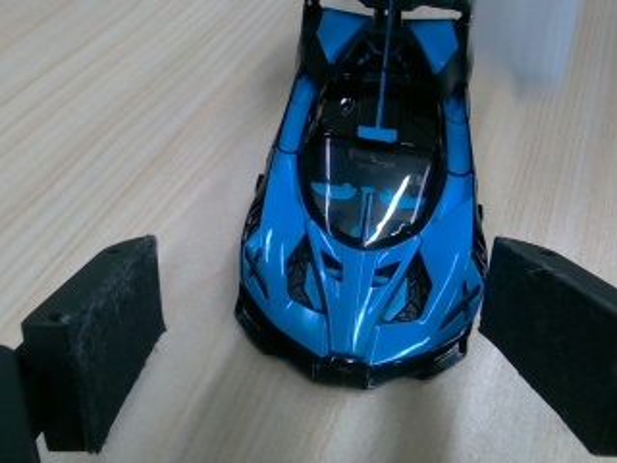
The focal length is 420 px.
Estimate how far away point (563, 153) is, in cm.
16.2
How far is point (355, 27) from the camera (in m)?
0.159
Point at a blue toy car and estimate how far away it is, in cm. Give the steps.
Pixel: (363, 253)
Endpoints: (257, 193), (475, 193)
Apparent size = 475 - 257 = 218 px
Real size ≈ 6.4 cm
Depth = focal length · real size / apparent size = 420 · 6.4 / 218 = 12.3 cm
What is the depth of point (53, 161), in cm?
16.7
